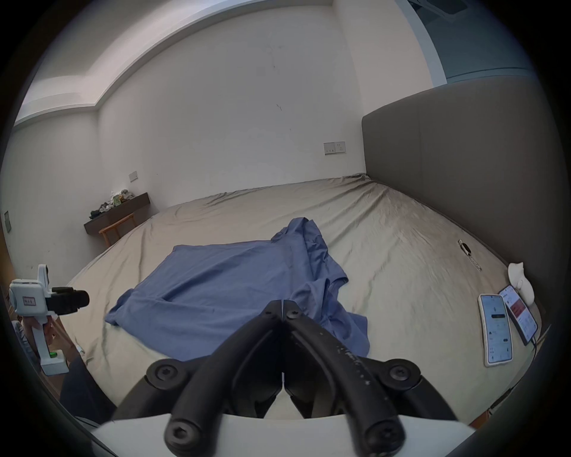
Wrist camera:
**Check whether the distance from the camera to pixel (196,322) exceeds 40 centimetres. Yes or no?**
no

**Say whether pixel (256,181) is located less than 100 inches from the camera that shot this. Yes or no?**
yes

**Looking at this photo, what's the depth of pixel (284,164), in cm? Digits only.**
132.8

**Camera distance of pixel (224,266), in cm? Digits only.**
42.9

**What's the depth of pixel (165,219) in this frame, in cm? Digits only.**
108.6

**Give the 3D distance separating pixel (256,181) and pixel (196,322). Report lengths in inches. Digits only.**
50.6

